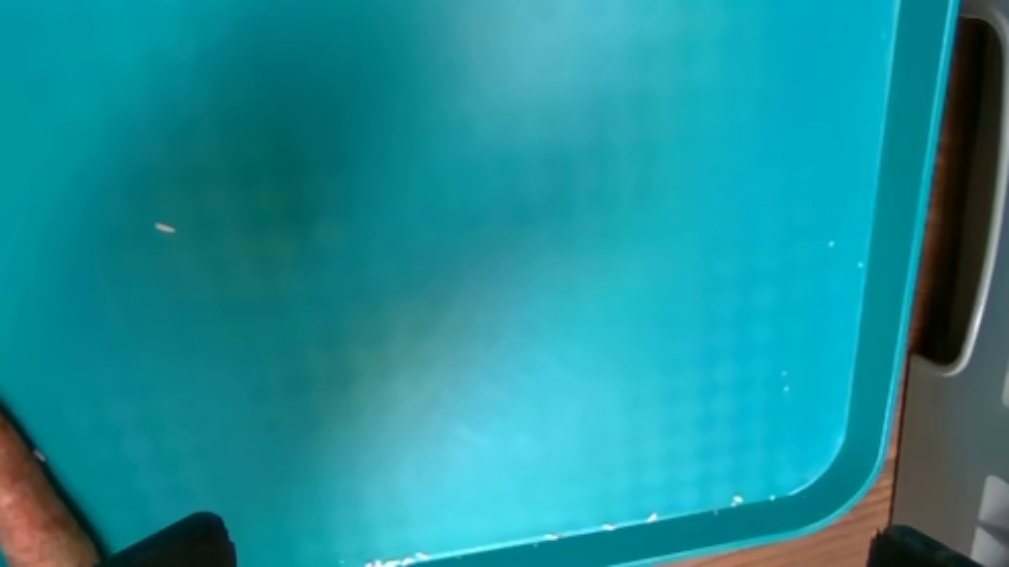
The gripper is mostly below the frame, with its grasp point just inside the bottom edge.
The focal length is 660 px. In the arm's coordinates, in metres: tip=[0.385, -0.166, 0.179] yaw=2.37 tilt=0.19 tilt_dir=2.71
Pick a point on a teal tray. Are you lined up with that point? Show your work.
Teal tray: at (469, 233)
Where the gripper would land: (469, 226)
Gap right in the image: about 0.000 m
Gap up in the image: about -0.003 m
Image right, in the arm's axes = (cos(yaw), sin(yaw)) = (cos(2.37), sin(2.37)) = (-0.717, 0.697)
Image up, in the arm's axes = (-sin(yaw), cos(yaw)) = (-0.697, -0.717)
Move = gap right * image right + gap up * image up = 0.000 * (-0.717, 0.697) + (-0.003) * (-0.697, -0.717) = (0.002, 0.002) m
New position = tip + move = (0.385, -0.166) + (0.002, 0.002) = (0.387, -0.164) m
Length of the move = sqrt(0.002^2 + 0.002^2) = 0.003 m
Lined up (within 0.02 m)? 0.003 < 0.02, so yes
